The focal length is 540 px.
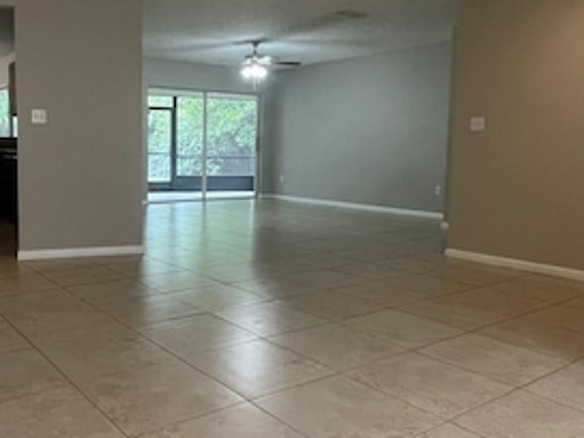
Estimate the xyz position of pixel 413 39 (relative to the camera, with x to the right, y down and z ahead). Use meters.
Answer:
(1.60, -2.52, 7.81)

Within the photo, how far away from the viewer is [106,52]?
458 cm

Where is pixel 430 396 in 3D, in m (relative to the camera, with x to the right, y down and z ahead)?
(0.54, 0.72, 2.38)

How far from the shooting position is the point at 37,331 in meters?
2.80

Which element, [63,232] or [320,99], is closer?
[63,232]

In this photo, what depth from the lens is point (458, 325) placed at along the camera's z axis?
11.1ft

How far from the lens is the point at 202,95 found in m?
9.60

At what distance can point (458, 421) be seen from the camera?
7.16 feet

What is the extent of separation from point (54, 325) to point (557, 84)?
4284 millimetres

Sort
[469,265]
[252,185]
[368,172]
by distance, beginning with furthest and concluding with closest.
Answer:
1. [252,185]
2. [368,172]
3. [469,265]

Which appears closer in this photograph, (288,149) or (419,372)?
(419,372)

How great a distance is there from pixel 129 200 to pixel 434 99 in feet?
16.3

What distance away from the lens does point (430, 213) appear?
8356 millimetres

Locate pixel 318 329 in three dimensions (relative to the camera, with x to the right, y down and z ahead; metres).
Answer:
(0.11, 0.61, 3.15)

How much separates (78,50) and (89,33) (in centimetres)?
18

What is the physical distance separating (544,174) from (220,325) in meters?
3.21

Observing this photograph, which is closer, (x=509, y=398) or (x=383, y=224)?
(x=509, y=398)

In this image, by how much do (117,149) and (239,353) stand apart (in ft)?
9.06

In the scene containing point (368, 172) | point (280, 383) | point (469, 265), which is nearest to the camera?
point (280, 383)

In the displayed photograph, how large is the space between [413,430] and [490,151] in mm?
3681

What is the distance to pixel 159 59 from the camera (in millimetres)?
8843

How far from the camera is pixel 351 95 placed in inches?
360

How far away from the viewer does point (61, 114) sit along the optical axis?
4438mm
